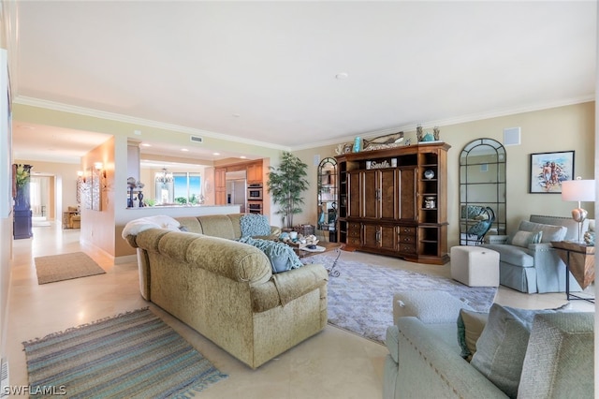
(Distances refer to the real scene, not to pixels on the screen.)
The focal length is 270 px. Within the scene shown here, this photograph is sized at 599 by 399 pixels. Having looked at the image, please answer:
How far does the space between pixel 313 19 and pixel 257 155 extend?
5.14m

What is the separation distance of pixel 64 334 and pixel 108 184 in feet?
11.6

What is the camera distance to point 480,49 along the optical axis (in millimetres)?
2627

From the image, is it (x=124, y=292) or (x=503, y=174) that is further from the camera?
(x=503, y=174)

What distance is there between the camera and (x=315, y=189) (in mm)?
7207

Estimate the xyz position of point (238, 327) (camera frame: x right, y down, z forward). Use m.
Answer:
(-0.45, 0.93, 1.96)

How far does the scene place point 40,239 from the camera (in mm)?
7438

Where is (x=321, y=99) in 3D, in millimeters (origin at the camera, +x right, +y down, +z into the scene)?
(326, -1479, 3984)

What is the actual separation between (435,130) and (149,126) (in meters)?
5.38

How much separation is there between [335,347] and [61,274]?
174 inches

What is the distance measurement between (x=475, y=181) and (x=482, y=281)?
6.90ft

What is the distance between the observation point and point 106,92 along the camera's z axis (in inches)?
144

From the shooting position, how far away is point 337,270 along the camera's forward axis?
14.3 feet

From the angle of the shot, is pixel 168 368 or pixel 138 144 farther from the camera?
pixel 138 144

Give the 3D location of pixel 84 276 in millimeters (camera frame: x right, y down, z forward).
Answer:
(-3241, 1165, 4051)

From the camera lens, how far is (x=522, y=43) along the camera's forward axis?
2.54m

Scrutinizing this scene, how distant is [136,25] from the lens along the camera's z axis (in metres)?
2.25

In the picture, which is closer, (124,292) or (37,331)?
(37,331)

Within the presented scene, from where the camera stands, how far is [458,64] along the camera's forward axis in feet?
9.57

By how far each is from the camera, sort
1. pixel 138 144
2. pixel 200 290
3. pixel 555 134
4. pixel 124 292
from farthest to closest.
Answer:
pixel 138 144 → pixel 555 134 → pixel 124 292 → pixel 200 290

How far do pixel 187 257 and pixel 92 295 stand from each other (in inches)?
81.7

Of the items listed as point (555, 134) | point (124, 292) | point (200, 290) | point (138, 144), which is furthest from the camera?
point (138, 144)

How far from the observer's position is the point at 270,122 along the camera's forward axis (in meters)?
5.20
